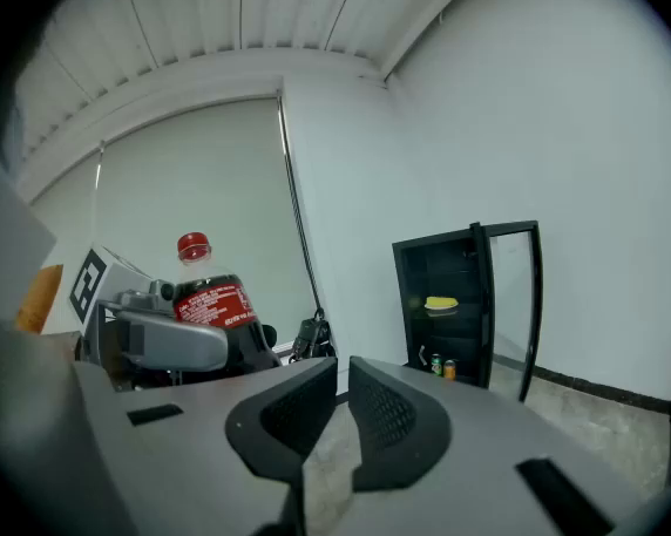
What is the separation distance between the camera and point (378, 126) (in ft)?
4.072

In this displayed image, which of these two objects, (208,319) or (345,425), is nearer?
(208,319)

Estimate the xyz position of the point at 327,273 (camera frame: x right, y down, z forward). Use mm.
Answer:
(-48, 36, 1103)

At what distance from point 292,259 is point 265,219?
35.0 cm

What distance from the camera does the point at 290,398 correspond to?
0.215 feet

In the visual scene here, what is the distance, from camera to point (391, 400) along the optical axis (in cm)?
6.6

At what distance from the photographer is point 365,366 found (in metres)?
0.090

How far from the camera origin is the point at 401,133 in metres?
1.308

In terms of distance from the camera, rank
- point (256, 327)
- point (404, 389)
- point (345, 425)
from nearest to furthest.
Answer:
1. point (404, 389)
2. point (256, 327)
3. point (345, 425)

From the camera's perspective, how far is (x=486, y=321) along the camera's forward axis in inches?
19.98

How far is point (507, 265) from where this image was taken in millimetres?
555

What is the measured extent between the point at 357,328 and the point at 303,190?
0.971 meters

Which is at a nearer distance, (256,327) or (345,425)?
(256,327)

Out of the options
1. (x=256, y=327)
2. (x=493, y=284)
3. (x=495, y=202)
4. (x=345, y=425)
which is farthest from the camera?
(x=345, y=425)

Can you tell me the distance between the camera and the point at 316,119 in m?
1.094

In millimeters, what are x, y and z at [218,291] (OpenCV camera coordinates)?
(-82, 16, 113)

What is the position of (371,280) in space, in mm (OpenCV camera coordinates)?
(244, 88, 1188)

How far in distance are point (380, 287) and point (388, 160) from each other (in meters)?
1.012

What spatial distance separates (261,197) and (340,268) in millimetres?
781

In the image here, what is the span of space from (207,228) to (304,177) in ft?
2.504

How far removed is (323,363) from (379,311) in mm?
1180

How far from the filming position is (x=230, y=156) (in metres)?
1.131

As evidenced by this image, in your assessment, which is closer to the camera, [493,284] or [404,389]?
[404,389]
